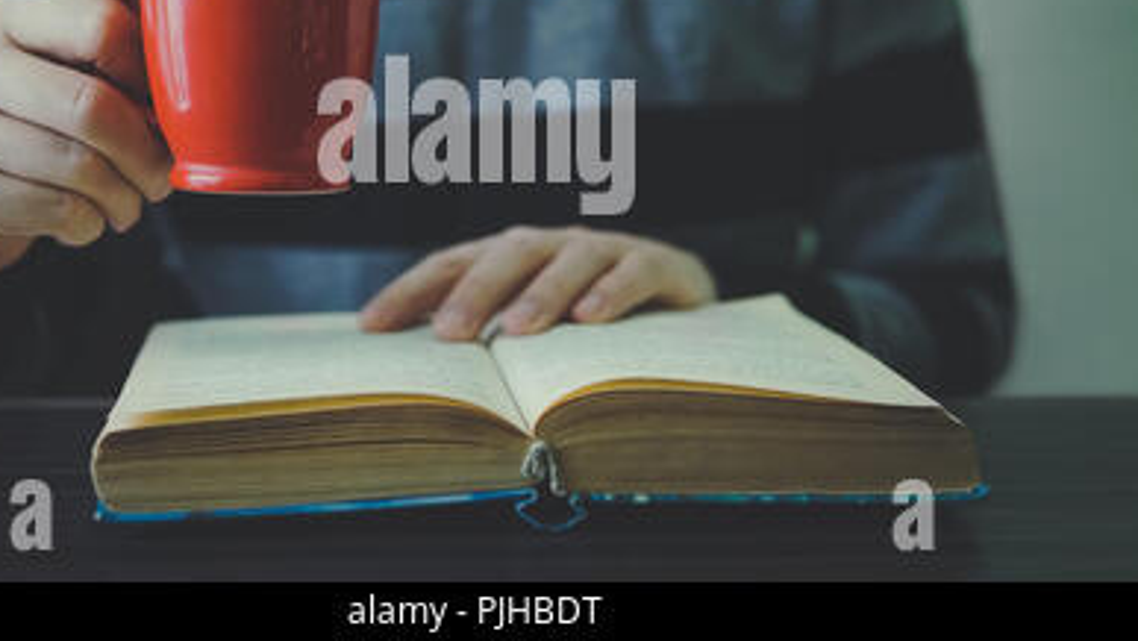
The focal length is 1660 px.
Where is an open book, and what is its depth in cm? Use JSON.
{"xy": [516, 413], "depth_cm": 56.5}
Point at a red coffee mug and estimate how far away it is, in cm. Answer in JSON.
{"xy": [251, 42], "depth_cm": 56.7}
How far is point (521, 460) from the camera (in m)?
0.546
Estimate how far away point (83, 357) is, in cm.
80.5
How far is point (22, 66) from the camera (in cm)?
60.9
